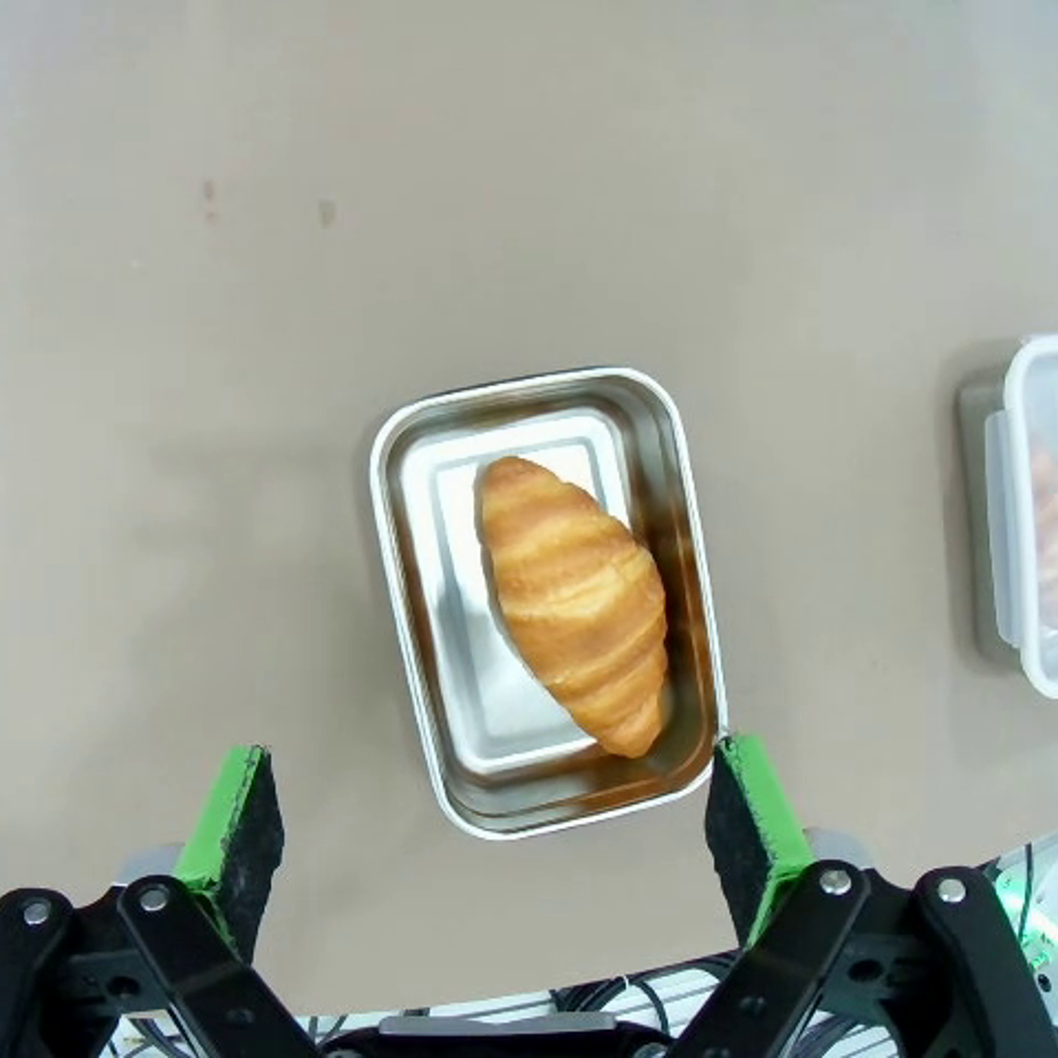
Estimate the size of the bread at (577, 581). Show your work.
Actual span ≈ 12.7 cm
Edge pixels: (553, 474), (615, 751)
Span in the image = √((615 - 553)² + (751 - 474)²) = 284 px
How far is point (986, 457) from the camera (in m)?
0.359
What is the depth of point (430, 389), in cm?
35.9
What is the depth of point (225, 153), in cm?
34.1
